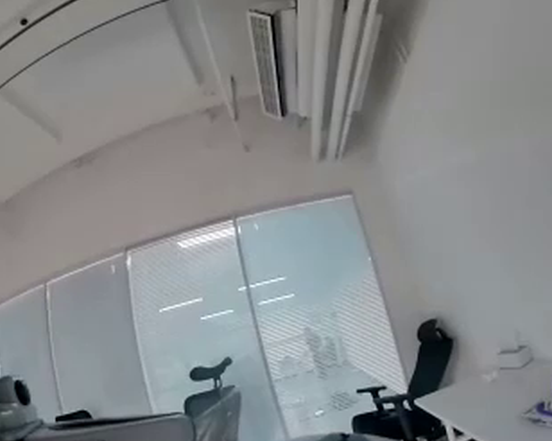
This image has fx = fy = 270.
### i need the depth for the point at (253, 156)
I need it in m.
2.62 m

### Let me know the depth of the point at (207, 147). I need it in m.
2.73 m

### What's farther from the viewpoint: the point at (479, 83) or the point at (232, 239)?
the point at (232, 239)

### From the camera's point of view, is the point at (309, 151) more than 1.3 m away? (Y/N)
Y

### How far back from the lens is the point at (405, 316)? I need it in m.
1.84 m

